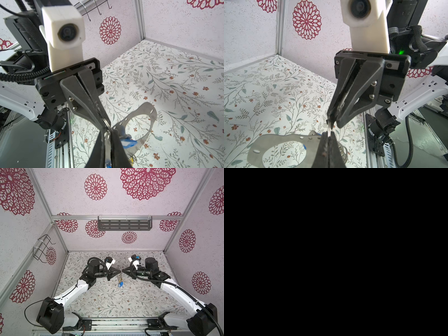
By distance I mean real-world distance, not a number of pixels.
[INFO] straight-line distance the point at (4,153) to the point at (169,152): 86 centimetres
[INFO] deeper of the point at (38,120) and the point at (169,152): the point at (38,120)
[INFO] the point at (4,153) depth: 54 centimetres
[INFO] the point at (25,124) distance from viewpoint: 63 centimetres
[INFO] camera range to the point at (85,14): 55 centimetres
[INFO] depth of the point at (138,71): 55 centimetres
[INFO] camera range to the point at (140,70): 54 centimetres
